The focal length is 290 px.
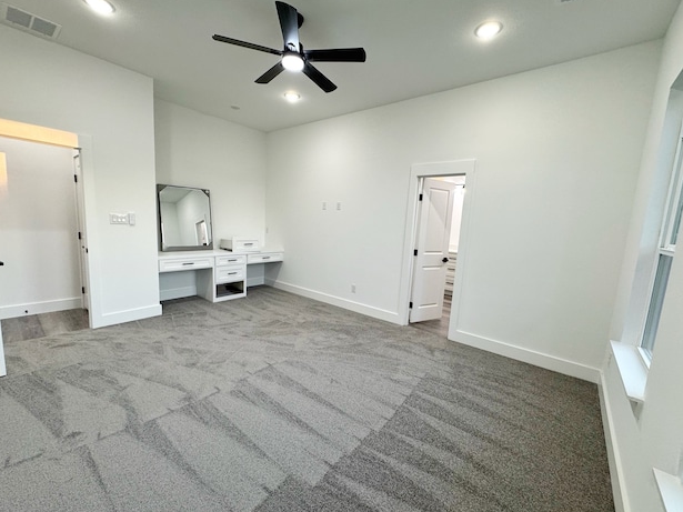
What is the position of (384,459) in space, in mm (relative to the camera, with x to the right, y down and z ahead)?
(261, 1211, 1695)

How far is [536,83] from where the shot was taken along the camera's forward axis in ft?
9.20

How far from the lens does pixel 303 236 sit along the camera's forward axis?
5.11m

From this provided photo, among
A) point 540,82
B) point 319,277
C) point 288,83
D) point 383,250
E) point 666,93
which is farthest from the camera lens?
point 319,277

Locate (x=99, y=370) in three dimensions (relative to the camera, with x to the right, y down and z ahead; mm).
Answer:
(-2076, 985, 2505)

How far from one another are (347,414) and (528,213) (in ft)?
8.46

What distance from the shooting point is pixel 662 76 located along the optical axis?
2.11 meters

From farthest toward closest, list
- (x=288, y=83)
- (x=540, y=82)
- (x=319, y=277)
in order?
(x=319, y=277)
(x=288, y=83)
(x=540, y=82)

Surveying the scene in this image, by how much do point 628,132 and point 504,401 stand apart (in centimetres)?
247

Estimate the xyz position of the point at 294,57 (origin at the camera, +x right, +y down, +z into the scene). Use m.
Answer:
(-0.35, -1.51, 2.23)

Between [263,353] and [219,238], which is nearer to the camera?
[263,353]

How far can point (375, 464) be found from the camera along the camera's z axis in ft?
5.42

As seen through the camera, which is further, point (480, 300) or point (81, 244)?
point (81, 244)

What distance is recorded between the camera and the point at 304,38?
2.59 m

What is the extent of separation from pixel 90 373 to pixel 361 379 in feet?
7.52

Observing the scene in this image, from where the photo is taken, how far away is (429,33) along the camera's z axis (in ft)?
7.87

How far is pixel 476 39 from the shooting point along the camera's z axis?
2427 mm

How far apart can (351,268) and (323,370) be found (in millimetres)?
2019

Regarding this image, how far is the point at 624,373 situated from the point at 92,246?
4.78 meters

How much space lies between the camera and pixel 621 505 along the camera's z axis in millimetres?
1348

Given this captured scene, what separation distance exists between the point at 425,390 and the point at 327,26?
3136 mm

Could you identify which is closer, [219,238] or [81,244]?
[81,244]

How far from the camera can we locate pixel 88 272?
3.32 metres
